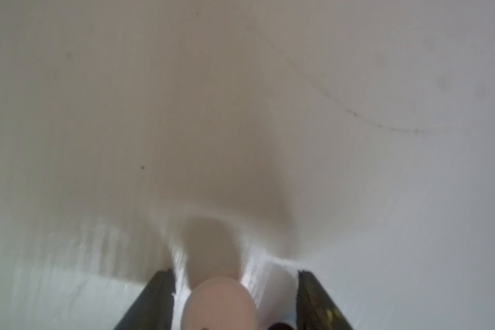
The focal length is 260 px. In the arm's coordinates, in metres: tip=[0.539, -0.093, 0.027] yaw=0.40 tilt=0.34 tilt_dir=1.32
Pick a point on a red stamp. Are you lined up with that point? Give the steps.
Red stamp: at (218, 325)
Going straight down, the gripper lands at: (234, 284)
Offset right in the image ≈ -0.007 m
Offset up in the image ≈ -0.005 m
Image right, in the arm's axes = (cos(yaw), sin(yaw)) = (cos(0.40), sin(0.40)) = (0.921, 0.389)
Image up, in the arm's axes = (-sin(yaw), cos(yaw)) = (-0.389, 0.921)
Move = offset right × image right + offset up × image up = -0.007 × (0.921, 0.389) + (-0.005) × (-0.389, 0.921) = (-0.005, -0.007) m
Target = tip + move = (0.539, -0.093) + (-0.005, -0.007) = (0.534, -0.100) m
Length of the move = √((-0.005)² + (-0.007)²) = 0.009 m
Lined up (within 0.02 m)? 0.009 < 0.02, so yes
